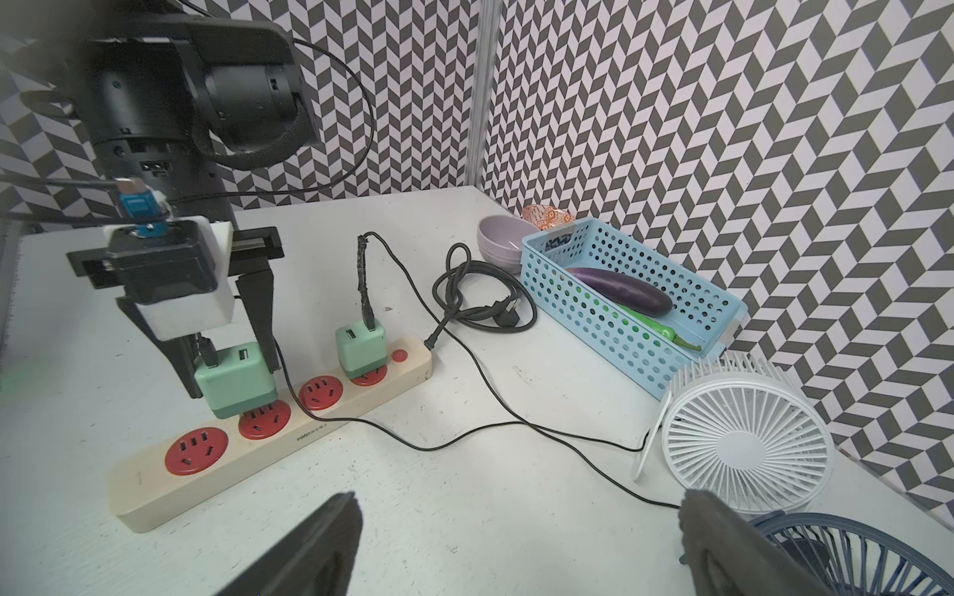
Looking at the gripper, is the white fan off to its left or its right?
Right
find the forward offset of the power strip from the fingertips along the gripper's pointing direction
Roughly 9.2 centimetres
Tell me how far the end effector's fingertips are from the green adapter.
Roughly 26.0 centimetres
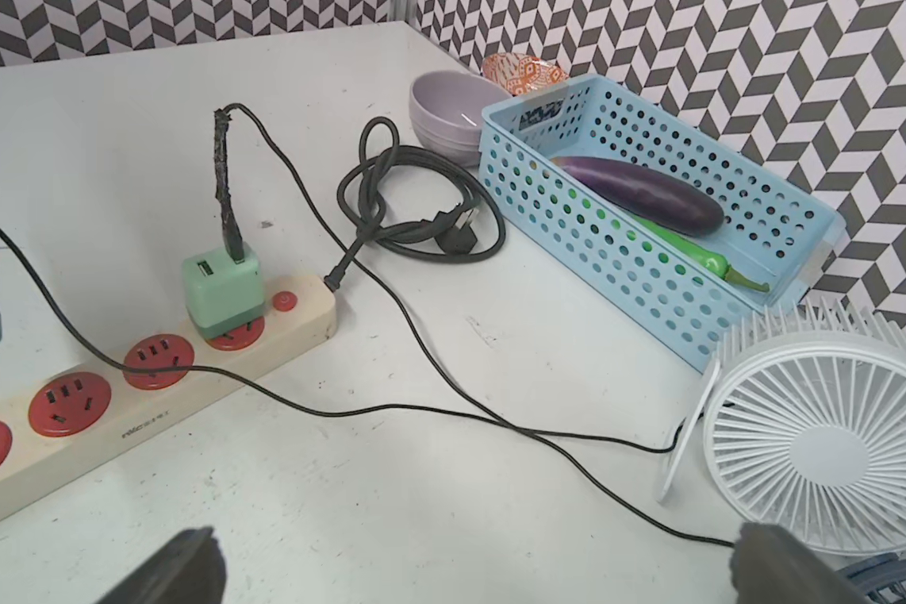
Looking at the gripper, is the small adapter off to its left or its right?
Left
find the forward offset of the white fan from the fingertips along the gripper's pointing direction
Roughly 15.4 centimetres
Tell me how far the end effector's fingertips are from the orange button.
Roughly 29.7 centimetres
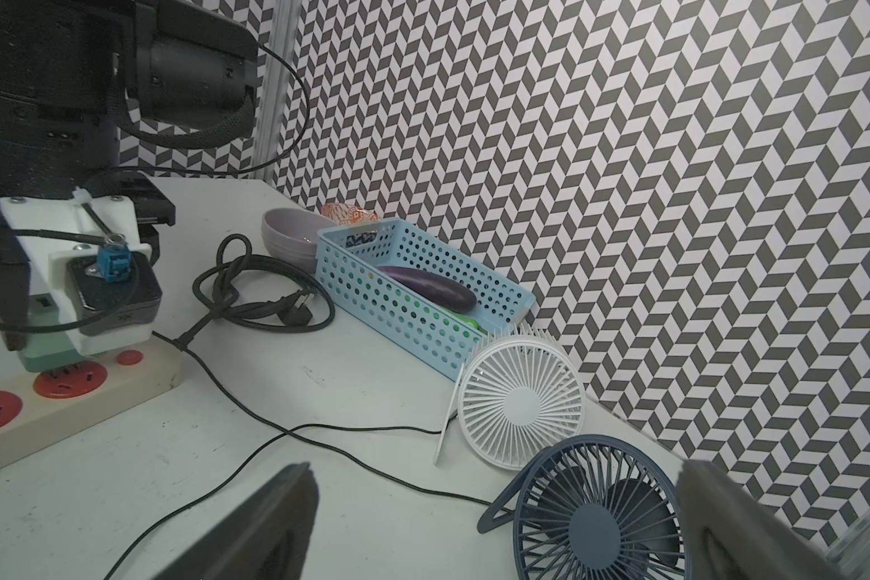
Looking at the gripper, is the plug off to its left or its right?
Left
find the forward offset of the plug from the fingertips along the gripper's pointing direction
Roughly 14.3 centimetres
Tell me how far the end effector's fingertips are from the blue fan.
Roughly 22.3 centimetres
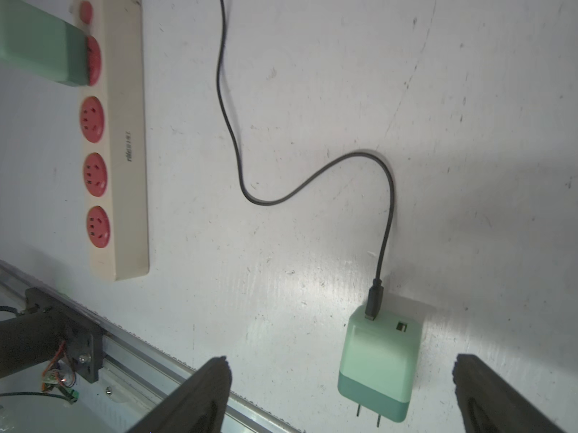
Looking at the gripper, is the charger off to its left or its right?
Right
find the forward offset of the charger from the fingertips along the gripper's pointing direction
Roughly 2.1 centimetres
